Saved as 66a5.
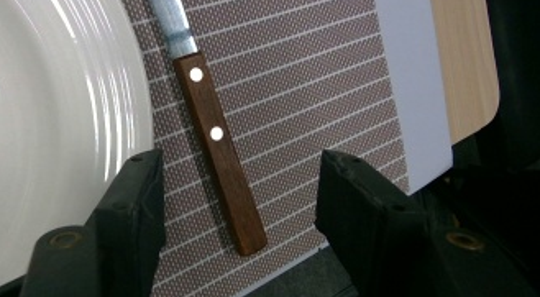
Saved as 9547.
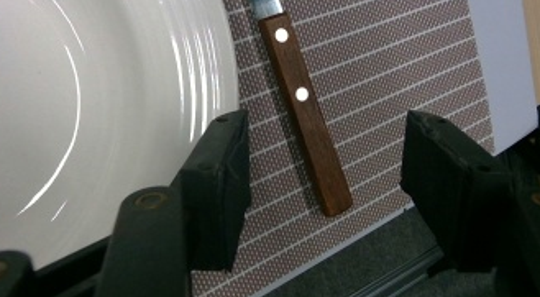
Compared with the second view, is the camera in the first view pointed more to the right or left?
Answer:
right
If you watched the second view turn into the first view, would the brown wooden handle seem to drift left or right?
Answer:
left
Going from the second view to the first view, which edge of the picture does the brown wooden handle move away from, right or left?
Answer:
right
